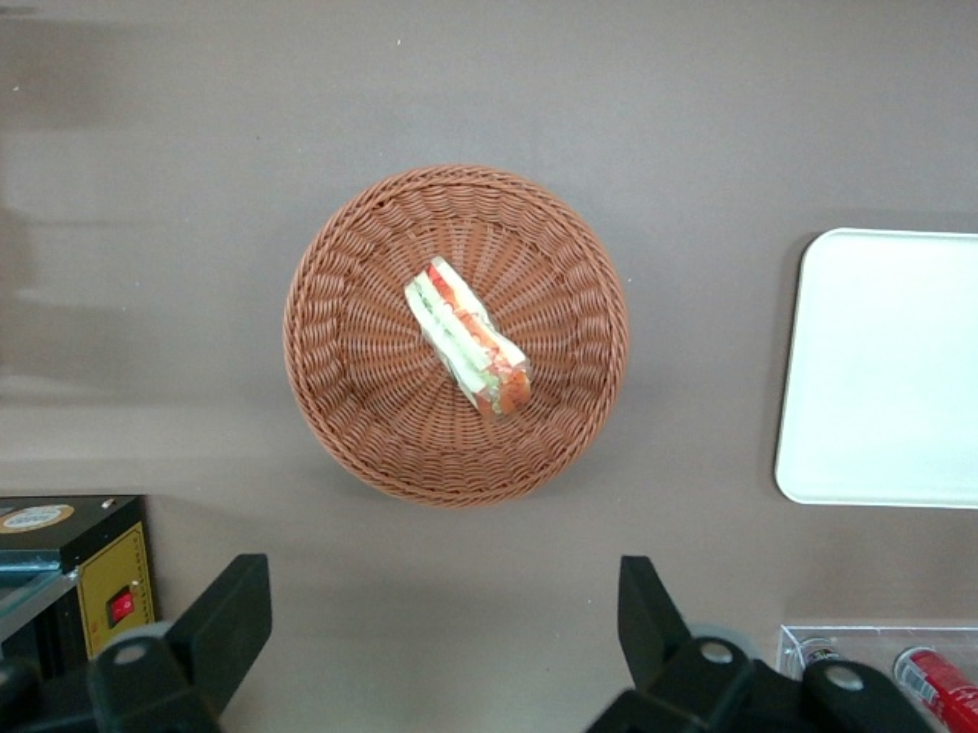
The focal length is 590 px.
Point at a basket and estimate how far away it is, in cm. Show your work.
Pixel: (344, 397)
Opposite edges: (283, 335), (627, 335)
Size in the image = 627 − 283 = 344 px
Physical size ≈ 29.0 cm
Distance = focal length × physical size ÷ size in the image = 590 × 29.0 ÷ 344 = 49.7 cm
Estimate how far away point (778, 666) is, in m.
0.616
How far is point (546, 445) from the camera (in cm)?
54.1
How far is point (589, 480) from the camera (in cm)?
58.3
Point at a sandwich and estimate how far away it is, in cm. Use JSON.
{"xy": [466, 336], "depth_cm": 45.6}
